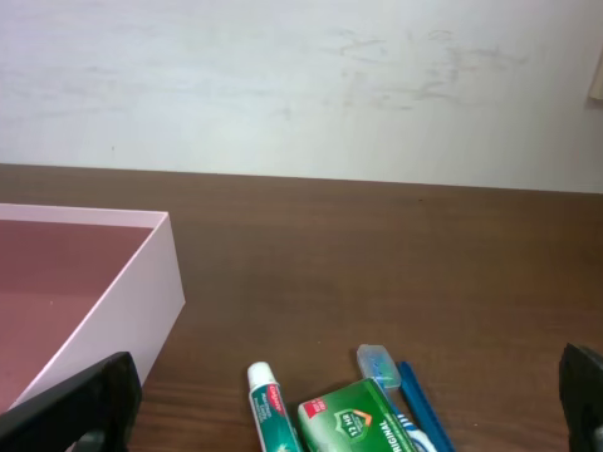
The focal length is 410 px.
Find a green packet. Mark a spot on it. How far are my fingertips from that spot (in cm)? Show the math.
Where the fingertips would meet: at (333, 374), depth ≈ 9.5 cm
Green packet: at (347, 419), depth ≈ 24.0 cm
Forward = object depth - fingertip depth = 24.0 - 9.5 = 14.5 cm
Right of the fingertips ≈ 0.8 cm
Down from the fingertips ≈ 8.1 cm
Distance = √(forward² + right² + down²) = √(14.5² + 0.8² + 8.1²) = 16.6 cm
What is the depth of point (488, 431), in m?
0.27
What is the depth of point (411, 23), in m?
0.52
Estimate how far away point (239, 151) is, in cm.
61.6
